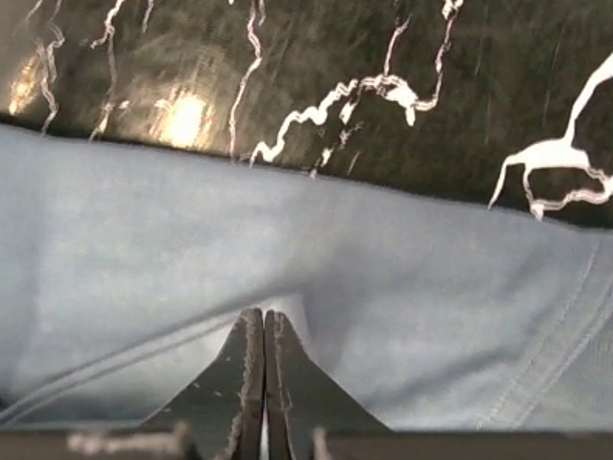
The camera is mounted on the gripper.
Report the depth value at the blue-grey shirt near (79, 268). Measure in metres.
0.193 metres

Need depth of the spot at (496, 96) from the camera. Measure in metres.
0.164 metres

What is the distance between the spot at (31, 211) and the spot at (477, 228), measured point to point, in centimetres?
13.8 centimetres

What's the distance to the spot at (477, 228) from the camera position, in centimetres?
16.8 centimetres

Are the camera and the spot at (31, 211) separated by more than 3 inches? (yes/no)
yes

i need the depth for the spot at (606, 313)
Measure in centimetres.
16.3 centimetres

